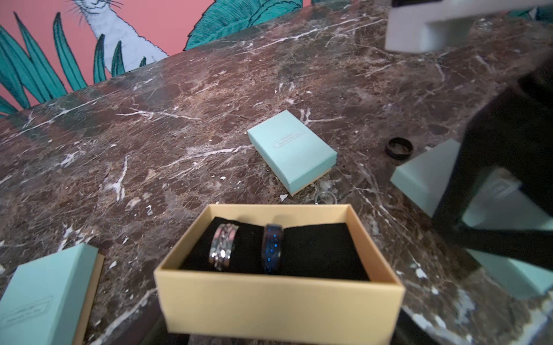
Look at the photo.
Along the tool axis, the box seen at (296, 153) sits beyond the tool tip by 0.10 metres.
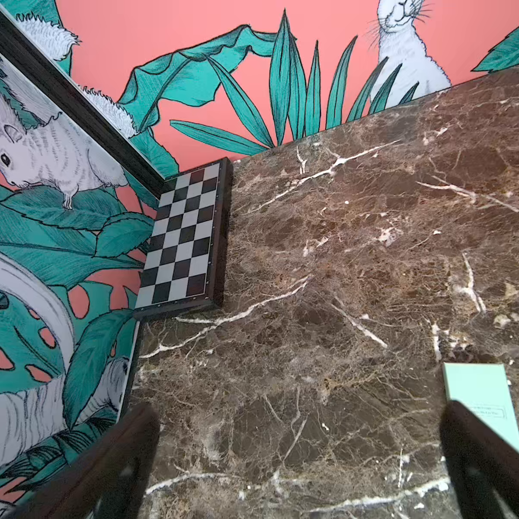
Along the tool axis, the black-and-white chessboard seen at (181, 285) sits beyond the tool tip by 0.32 metres.
